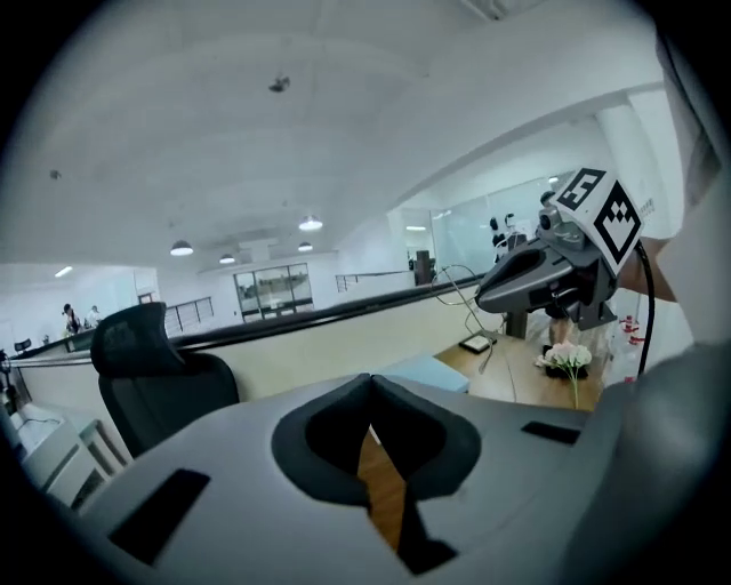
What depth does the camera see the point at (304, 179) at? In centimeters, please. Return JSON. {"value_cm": 327.6}
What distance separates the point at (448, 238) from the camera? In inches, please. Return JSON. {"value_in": 155.8}
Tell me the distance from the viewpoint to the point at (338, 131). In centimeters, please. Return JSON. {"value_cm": 224.1}
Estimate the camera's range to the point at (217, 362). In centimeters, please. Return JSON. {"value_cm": 31.0}
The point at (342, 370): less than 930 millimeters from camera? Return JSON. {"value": true}
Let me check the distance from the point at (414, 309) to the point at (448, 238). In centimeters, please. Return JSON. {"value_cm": 401.1}
